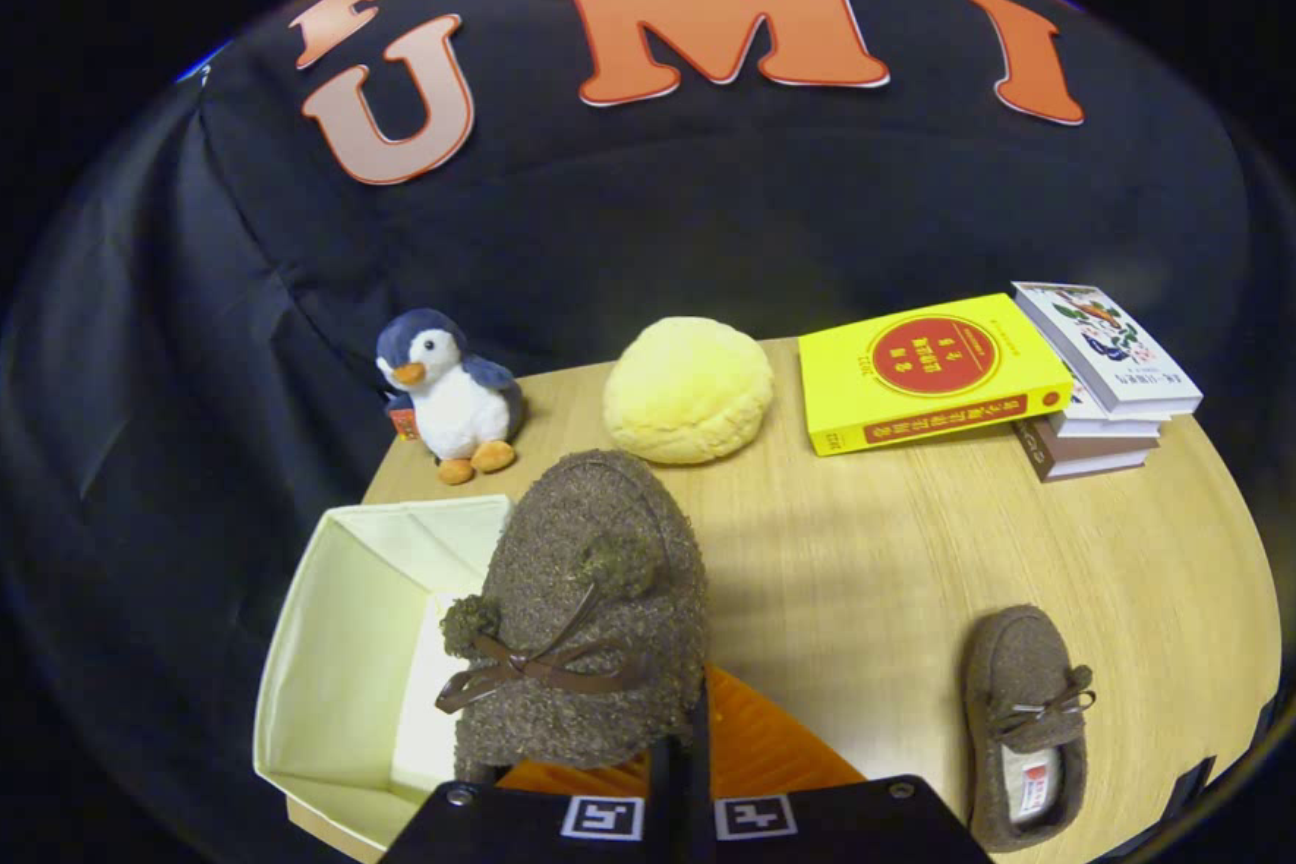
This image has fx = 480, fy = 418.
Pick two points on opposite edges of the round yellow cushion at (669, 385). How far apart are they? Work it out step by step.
Real span ~ 15.3 cm
Edges: (615, 362), (760, 425)
Span in the image = sqrt((760 - 615)**2 + (425 - 362)**2) = 158 px
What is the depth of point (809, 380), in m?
0.484
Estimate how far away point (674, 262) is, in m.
0.582
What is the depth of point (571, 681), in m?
0.103
